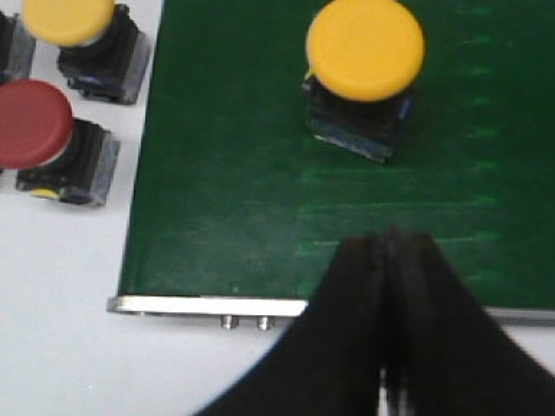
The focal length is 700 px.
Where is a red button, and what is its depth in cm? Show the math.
Location: (23, 124)
Edges: (23, 79), (23, 167)
Span in the image = 167 - 79 = 88 px
Real span ≈ 3.6 cm
Depth = focal length * real span / span in the image = 700 * 3.6 / 88 = 28.6 cm
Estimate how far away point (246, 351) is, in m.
0.329
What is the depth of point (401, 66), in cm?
23.9
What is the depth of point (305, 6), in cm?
31.3
